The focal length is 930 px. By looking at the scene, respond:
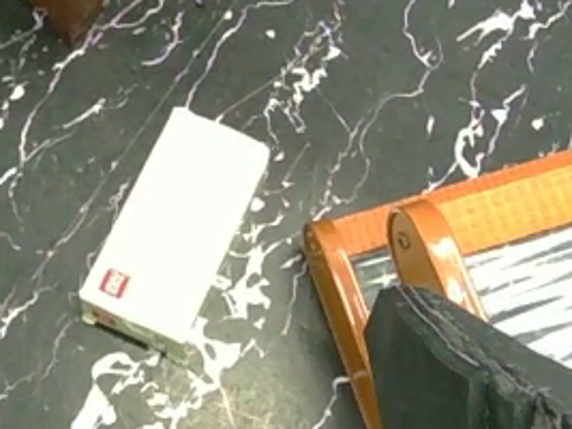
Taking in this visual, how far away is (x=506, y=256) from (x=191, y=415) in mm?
194

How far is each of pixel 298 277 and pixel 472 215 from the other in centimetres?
16.6

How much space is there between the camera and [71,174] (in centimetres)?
49.1

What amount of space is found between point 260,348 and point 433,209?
0.18m

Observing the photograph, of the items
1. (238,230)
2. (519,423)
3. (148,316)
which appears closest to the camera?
(519,423)

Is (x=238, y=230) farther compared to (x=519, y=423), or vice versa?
(x=238, y=230)

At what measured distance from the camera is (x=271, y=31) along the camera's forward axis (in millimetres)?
534

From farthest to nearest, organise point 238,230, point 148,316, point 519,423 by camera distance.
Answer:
point 238,230 → point 148,316 → point 519,423

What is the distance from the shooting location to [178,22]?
1.735ft

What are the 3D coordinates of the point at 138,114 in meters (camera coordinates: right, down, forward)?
(-0.083, -0.055, 0.507)

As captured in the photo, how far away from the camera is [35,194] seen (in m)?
0.48

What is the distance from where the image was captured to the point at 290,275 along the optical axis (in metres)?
0.49

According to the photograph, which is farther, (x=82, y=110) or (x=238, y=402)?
(x=82, y=110)

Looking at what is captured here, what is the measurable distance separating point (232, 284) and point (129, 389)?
7.5 cm

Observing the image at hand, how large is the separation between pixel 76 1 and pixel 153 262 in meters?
0.15

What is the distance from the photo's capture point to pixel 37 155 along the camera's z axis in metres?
0.49

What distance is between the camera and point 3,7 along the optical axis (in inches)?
20.47

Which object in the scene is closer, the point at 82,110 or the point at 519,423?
the point at 519,423

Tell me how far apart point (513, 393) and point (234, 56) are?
1.451 ft

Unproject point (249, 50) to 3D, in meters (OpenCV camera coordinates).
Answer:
(-0.022, -0.093, 0.528)

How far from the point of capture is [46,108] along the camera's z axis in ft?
1.65

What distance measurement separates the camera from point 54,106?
50.3 centimetres

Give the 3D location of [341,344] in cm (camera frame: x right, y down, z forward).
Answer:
(2.6, 6.4, 47.1)
